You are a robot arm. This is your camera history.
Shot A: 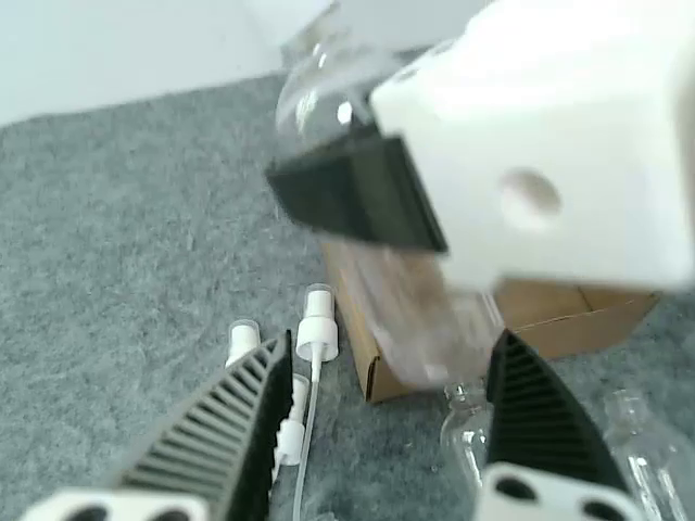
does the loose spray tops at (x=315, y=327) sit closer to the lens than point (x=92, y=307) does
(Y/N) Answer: Y
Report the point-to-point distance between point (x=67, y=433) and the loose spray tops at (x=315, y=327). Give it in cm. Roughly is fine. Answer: 14
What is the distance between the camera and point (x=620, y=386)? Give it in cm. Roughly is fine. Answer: 24
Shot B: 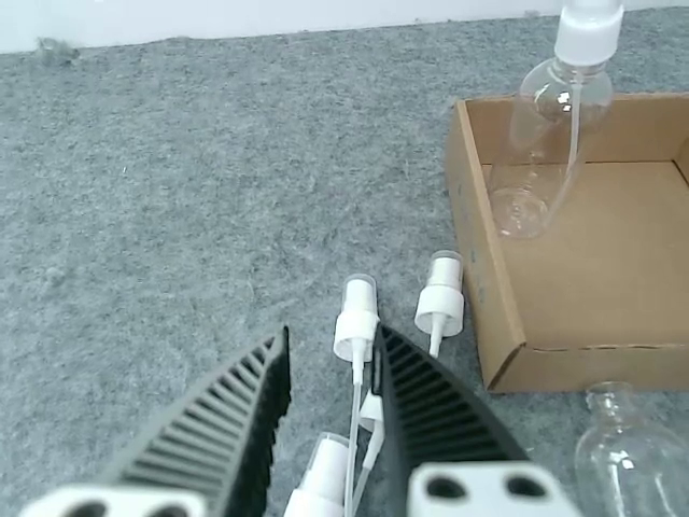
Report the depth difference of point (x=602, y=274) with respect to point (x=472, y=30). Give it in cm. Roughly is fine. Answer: -17
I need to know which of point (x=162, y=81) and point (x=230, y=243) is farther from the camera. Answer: point (x=162, y=81)
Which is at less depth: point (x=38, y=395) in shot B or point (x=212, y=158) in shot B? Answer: point (x=38, y=395) in shot B
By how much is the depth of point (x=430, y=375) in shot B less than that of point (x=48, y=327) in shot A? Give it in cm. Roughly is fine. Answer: 18
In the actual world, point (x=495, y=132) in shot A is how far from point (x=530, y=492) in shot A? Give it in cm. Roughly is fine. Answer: 5
